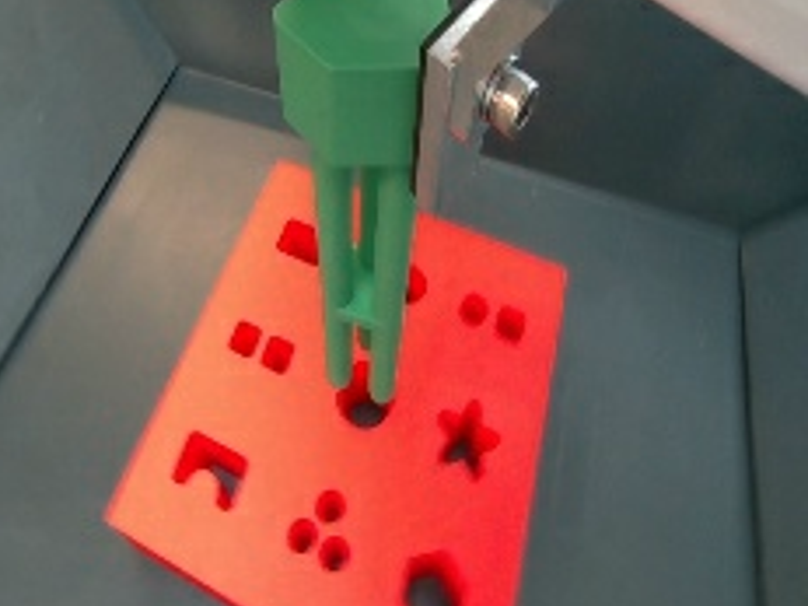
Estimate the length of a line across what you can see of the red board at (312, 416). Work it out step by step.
True size: about 22.8 cm
Opposite edges: (179, 365), (529, 500)
Size in the image = sqrt((529 - 179)^2 + (500 - 365)^2) = 375 px
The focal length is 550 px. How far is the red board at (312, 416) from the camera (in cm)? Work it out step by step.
Depth = focal length * true size / size in the image = 550 * 22.8 / 375 = 33.4 cm
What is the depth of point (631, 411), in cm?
38.9
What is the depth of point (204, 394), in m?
0.35
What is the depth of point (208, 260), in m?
0.46
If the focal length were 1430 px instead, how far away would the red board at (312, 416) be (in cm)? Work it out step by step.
Depth = focal length * true size / size in the image = 1430 * 22.8 / 375 = 86.9 cm
